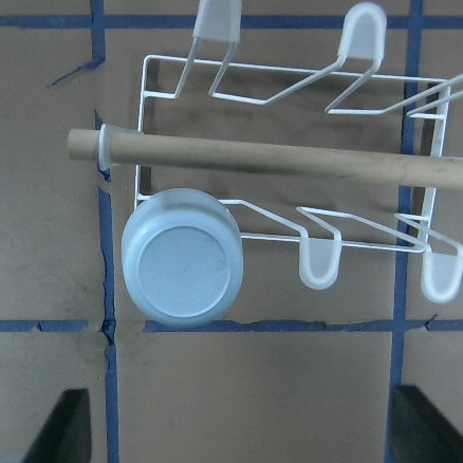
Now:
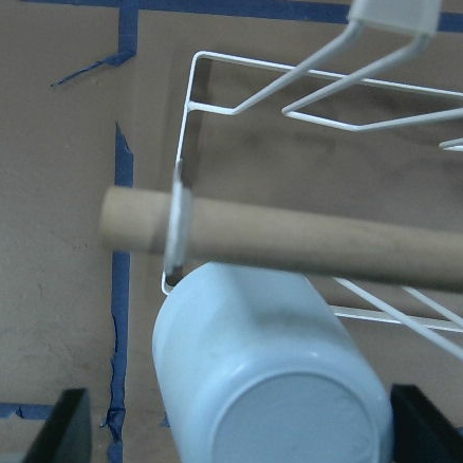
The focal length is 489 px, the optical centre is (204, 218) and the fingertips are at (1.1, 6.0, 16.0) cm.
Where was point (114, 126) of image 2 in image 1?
[93, 112]
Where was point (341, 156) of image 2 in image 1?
[258, 124]
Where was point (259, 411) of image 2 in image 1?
[163, 248]
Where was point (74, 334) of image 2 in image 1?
[75, 266]
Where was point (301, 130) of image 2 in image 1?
[227, 107]
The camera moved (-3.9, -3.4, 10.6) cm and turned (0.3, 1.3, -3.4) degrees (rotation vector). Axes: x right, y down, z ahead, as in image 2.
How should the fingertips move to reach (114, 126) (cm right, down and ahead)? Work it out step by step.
Same point in image 1: (93, 112)
Lens distortion: small
Without the rotation = (93, 112) rotated by (-0.3, -1.3, 3.4) degrees = (88, 107)
Disparity in x = 88 - 114 = -26 px
Pixels from centre = 88 - 204 = -116 px
Depth = (focal length * move right - pixels from centre * move ahead) / disparity = (489 * (-3.9) - (-116) * 10.6) / (-26) = (-1907.1 - (-1229.6)) / (-26) = -677.5 / (-26) = 26.1 cm
Right of the camera = (x - centre x) * depth / focal length = (114 - 204) * 26.1 / 489 = -4.8 cm
Down from the camera = (y - centre y) * depth / focal length = (126 - 218) * 26.1 / 489 = -4.9 cm
Offset = (right, down, depth) - fingertips = (-4.8, -4.9, 26.1) - (1.1, 6.0, 16.0) = (-5.9, -10.9, 10.1) cm
Would the fingertips close on that exact spot? no
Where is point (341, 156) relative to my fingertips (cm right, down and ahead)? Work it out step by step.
Same point in image 1: (258, 124)
Lens distortion: small
Without the rotation = (258, 124) rotated by (-0.3, -1.3, 3.4) degrees = (252, 130)
Disparity in x = 252 - 341 = -89 px
Pixels from centre = 252 - 204 = 48 px
Depth = (focal length * move right - pixels from centre * move ahead) / disparity = (489 * (-3.9) - 48 * 10.6) / (-89) = (-1907.1 - 508.8) / (-89) = -2415.9 / (-89) = 27.1 cm
Right of the camera = (x - centre x) * depth / focal length = (341 - 204) * 27.1 / 489 = 7.6 cm
Down from the camera = (y - centre y) * depth / focal length = (156 - 218) * 27.1 / 489 = -3.4 cm
Offset = (right, down, depth) - fingertips = (7.6, -3.4, 27.1) - (1.1, 6.0, 16.0) = (6.5, -9.4, 11.1) cm
Would the fingertips close on that exact spot? no
